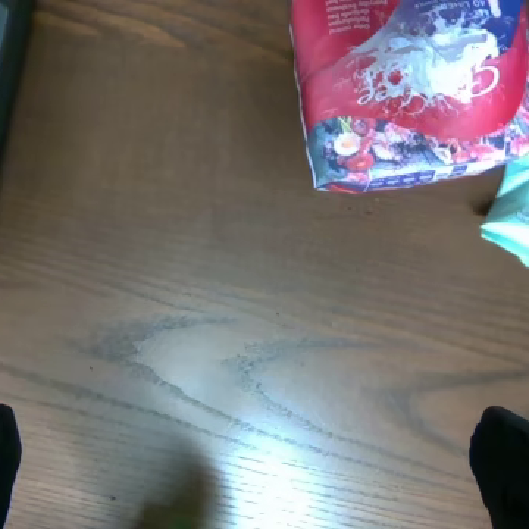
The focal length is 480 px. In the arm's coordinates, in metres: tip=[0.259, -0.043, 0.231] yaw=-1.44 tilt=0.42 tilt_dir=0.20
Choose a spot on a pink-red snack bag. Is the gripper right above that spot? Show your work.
Pink-red snack bag: at (419, 87)
Spot straight below the gripper: (251, 301)
Gap right in the picture ≈ 0.093 m
Gap up in the picture ≈ 0.128 m
Picture right, in the arm's axes = (cos(yaw), sin(yaw)) = (cos(-1.44), sin(-1.44)) = (0.130, -0.991)
Picture up, in the arm's axes = (-sin(yaw), cos(yaw)) = (0.991, 0.130)
Move = gap right × picture right + gap up × picture up = 0.093 × (0.130, -0.991) + 0.128 × (0.991, 0.130) = (0.139, -0.076) m
Goal = tip + move = (0.259, -0.043) + (0.139, -0.076) = (0.398, -0.119) m
Distance to move = √(0.139² + (-0.076)²) = 0.158 m
Lined up (within 0.02 m)? 0.158 ≥ 0.02, so no
